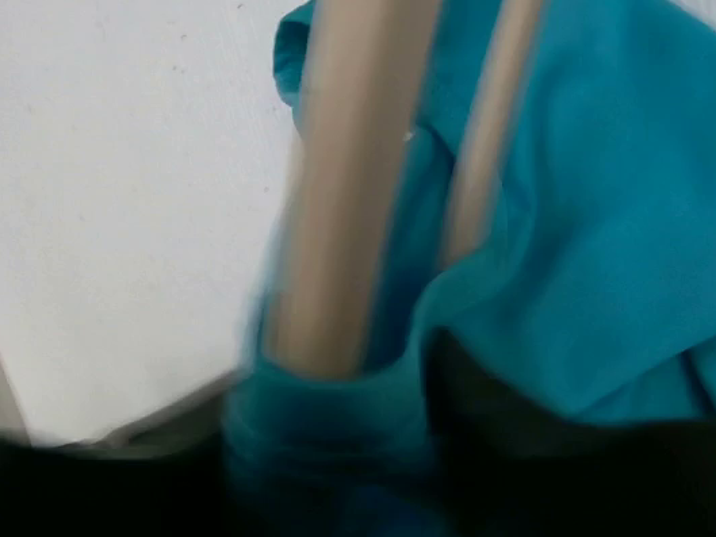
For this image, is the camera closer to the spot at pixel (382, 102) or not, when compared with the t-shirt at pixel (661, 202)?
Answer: Yes
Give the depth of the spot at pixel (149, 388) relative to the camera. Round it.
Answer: ~40 centimeters
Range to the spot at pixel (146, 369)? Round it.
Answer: ~40 centimeters
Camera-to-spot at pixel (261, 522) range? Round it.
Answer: ~9 centimeters
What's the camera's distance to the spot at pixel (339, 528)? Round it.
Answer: ~10 centimeters
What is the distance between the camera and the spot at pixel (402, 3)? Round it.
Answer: ~8 centimeters
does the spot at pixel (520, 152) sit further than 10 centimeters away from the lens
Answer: Yes
